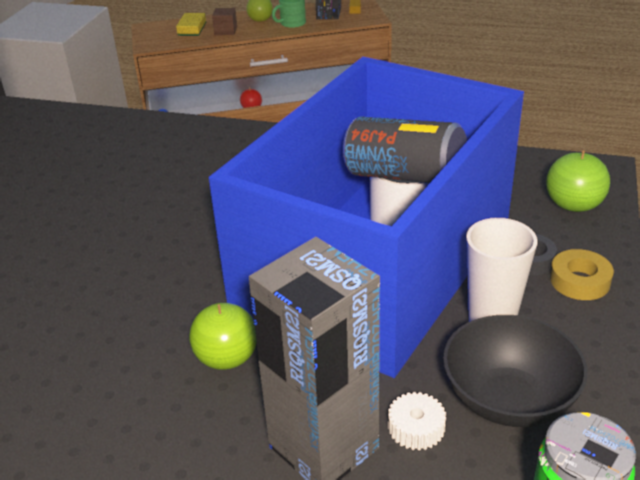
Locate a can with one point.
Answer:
(401,147)

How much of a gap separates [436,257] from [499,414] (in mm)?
169

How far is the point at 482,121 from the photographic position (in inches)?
35.92

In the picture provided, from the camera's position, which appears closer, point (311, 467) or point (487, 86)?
point (311, 467)

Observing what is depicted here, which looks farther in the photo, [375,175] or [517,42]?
[517,42]

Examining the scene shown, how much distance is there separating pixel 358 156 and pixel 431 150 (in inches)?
3.41

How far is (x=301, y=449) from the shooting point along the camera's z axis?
2.195 ft

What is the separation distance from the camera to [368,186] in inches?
41.06

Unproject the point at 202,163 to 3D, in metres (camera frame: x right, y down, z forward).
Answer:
(-0.162, -0.105, 1.110)

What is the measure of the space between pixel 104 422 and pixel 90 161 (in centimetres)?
48.3

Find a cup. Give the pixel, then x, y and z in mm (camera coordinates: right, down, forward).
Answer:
[498, 274], at (167, 32, 755)

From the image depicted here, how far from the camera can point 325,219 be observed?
0.712 meters

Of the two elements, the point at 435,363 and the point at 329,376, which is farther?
the point at 435,363

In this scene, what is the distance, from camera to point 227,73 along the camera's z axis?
2438mm

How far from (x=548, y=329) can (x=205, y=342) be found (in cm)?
32.4

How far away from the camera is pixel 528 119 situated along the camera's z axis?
3051 millimetres

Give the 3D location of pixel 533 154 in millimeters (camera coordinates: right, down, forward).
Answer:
(289, -116, 1094)

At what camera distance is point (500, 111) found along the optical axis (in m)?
0.844

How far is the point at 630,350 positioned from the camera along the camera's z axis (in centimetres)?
79.7
